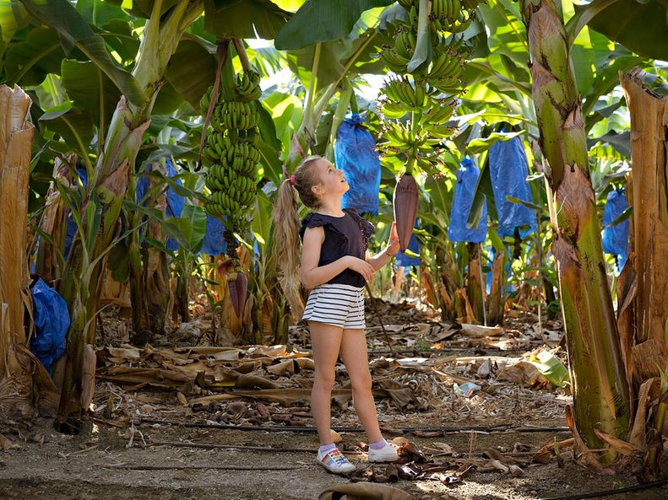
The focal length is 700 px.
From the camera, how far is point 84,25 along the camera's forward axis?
2950 mm

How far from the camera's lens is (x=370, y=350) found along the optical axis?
6.38m

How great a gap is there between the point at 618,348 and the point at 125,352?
3.04 m

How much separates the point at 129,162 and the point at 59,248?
0.89 meters

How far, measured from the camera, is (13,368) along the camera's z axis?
2.94 metres

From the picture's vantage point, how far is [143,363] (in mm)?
4201

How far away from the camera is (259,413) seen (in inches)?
140

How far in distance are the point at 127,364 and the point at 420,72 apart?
2.65m

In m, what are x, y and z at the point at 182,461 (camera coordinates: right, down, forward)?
(-0.59, 0.83, 2.73)

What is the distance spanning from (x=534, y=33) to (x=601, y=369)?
116cm

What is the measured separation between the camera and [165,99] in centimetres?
467

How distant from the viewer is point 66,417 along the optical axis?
3010 millimetres

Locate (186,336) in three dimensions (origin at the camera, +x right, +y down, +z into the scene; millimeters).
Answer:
(-1293, 762, 6126)

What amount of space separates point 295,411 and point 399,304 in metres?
7.94

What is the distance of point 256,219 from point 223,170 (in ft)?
6.20

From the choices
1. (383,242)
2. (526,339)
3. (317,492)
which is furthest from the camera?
(383,242)

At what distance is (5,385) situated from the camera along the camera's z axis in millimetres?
2927

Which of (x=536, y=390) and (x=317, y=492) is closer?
(x=317, y=492)

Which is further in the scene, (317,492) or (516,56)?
(516,56)

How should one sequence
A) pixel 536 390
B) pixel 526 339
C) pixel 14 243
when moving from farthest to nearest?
pixel 526 339 > pixel 536 390 > pixel 14 243

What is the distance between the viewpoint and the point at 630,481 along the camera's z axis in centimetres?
223

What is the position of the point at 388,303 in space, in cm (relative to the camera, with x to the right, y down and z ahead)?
(93, 90, 1177)
